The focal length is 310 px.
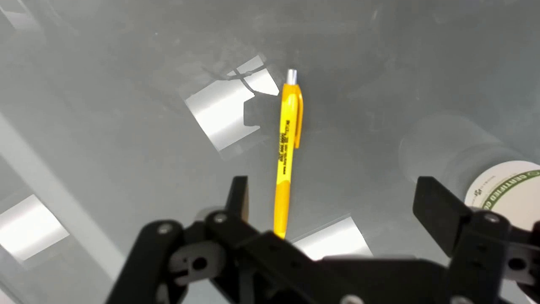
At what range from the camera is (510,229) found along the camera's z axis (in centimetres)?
11.1

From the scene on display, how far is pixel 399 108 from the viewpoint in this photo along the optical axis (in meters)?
0.216

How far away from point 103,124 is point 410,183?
23.5 cm

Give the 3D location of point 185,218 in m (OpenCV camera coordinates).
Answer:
(-0.072, 0.054, 0.256)

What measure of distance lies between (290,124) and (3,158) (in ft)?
0.753

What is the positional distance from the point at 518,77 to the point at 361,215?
0.465 ft

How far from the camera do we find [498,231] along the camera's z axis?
0.349ft

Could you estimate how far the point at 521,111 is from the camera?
0.213 m

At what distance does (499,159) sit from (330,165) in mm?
121

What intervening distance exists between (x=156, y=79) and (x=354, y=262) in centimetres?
18.4

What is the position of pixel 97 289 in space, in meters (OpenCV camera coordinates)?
(-0.162, 0.127, 0.287)

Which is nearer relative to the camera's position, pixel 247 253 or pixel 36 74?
pixel 247 253

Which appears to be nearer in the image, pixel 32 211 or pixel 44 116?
pixel 44 116

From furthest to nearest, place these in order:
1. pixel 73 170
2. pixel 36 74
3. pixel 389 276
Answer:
pixel 73 170, pixel 36 74, pixel 389 276

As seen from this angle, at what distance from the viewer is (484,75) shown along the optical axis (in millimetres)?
206

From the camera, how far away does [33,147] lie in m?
0.241

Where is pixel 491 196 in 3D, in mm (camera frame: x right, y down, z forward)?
(145, 29, 206)

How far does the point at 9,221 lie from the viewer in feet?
0.874

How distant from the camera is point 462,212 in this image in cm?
12.5

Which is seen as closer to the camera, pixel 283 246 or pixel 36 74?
pixel 283 246

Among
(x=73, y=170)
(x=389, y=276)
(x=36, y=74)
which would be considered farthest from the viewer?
(x=73, y=170)

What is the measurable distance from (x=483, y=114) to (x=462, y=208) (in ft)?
0.401

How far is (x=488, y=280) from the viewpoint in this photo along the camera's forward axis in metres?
0.077
